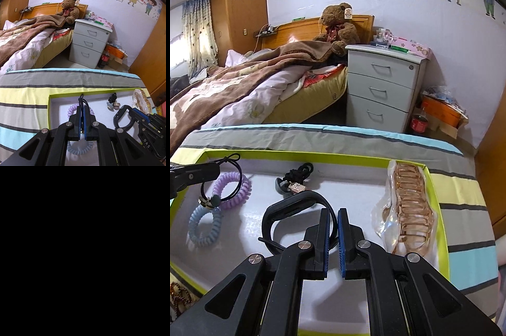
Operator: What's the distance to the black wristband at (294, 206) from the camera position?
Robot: The depth is 12.6cm.
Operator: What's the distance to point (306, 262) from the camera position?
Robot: The depth is 6.5cm.
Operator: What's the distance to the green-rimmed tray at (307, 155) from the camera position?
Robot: The depth is 15.7cm.
